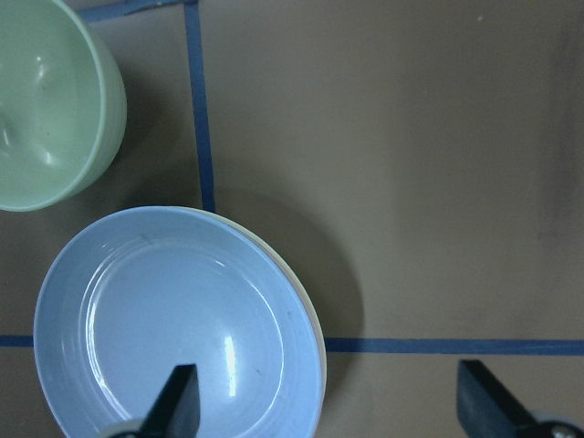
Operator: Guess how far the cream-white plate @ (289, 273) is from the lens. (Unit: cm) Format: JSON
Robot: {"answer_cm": 26.5}
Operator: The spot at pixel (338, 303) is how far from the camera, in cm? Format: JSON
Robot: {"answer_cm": 28.2}
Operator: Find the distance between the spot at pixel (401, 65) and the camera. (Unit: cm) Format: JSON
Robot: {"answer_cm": 25.7}
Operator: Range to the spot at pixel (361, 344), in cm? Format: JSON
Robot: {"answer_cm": 28.2}
